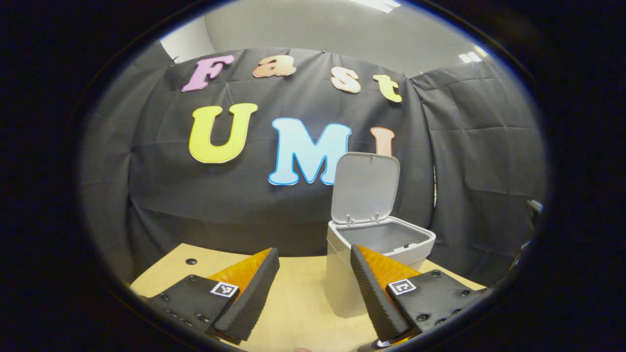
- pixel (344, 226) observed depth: 414 mm
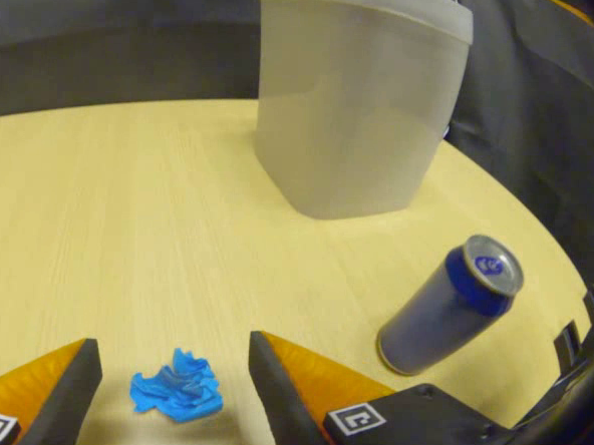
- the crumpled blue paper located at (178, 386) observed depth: 175 mm
